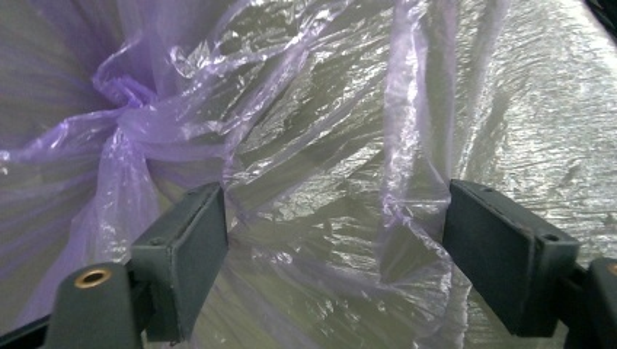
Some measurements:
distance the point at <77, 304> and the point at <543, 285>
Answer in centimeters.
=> about 8.8 centimeters
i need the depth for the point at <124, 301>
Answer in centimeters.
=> about 5.3 centimeters
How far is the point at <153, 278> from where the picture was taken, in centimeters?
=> about 6.4 centimeters
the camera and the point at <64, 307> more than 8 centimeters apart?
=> no
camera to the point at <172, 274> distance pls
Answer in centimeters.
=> about 6.4 centimeters
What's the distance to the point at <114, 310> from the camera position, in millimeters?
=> about 51 millimeters
